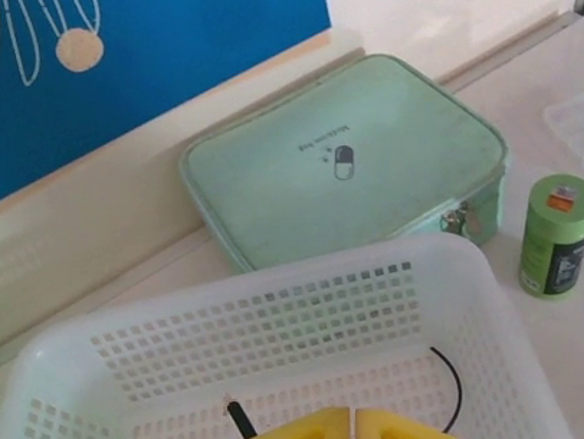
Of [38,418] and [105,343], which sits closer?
[38,418]

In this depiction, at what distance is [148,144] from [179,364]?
0.698 feet

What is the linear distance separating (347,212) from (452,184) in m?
0.09

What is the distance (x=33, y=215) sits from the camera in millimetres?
533

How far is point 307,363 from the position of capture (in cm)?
46.3

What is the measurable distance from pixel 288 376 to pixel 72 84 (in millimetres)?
298

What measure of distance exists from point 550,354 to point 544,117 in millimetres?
274

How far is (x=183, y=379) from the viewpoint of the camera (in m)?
0.47

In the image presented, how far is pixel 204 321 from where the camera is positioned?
0.43 metres

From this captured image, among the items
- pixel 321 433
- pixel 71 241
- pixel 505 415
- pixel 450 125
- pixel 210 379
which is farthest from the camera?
pixel 71 241

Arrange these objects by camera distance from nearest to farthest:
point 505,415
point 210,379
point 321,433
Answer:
1. point 321,433
2. point 505,415
3. point 210,379

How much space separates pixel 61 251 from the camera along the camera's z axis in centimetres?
56.9

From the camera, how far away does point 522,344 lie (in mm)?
338

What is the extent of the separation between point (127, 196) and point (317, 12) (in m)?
0.26

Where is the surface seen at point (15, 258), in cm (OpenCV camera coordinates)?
(-25.6, 3.6, 54.9)

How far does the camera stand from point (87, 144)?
0.52 metres

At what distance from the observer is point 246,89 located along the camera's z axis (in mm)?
570

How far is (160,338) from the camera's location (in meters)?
0.44

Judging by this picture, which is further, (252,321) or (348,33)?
(348,33)

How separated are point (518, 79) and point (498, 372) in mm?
425

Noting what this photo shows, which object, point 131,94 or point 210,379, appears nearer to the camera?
point 210,379

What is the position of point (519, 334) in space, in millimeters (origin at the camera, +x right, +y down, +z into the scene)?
(143, 72, 343)

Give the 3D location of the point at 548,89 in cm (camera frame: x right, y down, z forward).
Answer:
(29.8, -15.0, 63.2)
